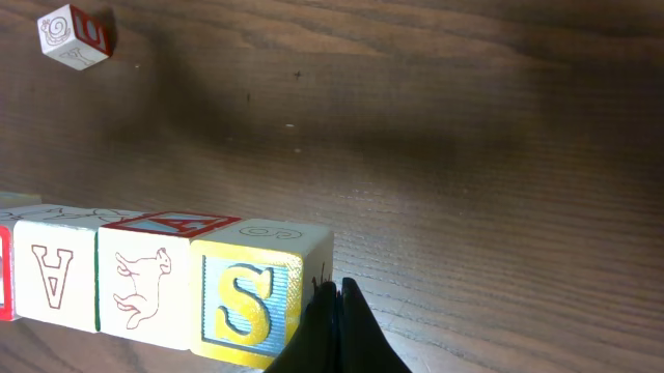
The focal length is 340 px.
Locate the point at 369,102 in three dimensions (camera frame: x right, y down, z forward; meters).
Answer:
(0.026, -0.052, 0.211)

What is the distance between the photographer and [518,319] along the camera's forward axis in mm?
183

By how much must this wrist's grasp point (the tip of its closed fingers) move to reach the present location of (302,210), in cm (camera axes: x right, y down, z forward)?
(-1.7, -1.8, 12.1)

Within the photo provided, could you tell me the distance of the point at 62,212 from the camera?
11.1 centimetres

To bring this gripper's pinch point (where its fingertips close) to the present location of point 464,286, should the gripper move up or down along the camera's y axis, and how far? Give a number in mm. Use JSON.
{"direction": "down", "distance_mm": 23}

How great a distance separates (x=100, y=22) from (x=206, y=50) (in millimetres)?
94

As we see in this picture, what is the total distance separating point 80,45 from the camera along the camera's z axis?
0.240 meters

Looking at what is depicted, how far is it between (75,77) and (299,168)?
0.205 meters

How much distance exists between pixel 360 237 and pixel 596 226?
12.7 cm

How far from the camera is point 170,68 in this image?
24.7 cm

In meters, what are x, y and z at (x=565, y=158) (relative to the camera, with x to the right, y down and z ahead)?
(0.131, -0.015, 0.184)

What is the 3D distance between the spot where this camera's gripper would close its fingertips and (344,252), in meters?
0.114

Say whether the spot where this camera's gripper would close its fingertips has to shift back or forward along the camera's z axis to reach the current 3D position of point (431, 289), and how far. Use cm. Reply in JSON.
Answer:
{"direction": "forward", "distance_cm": 10.0}

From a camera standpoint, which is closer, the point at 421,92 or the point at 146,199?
the point at 421,92

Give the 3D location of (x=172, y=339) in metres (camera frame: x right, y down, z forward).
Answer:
(-0.041, 0.040, 0.087)

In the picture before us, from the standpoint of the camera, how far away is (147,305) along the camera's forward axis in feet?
0.287

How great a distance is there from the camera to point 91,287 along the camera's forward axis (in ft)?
0.296

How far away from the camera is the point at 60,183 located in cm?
26.3

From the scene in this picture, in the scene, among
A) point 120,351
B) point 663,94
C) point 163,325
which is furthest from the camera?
point 120,351

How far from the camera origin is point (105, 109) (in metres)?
0.258

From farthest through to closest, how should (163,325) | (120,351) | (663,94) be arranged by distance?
(120,351), (663,94), (163,325)

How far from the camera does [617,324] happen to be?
0.172m

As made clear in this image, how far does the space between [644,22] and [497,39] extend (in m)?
0.073

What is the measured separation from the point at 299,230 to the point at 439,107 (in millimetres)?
139

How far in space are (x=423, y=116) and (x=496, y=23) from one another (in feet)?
0.227

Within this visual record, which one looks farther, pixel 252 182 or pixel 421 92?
pixel 252 182

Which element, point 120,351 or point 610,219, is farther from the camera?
point 120,351
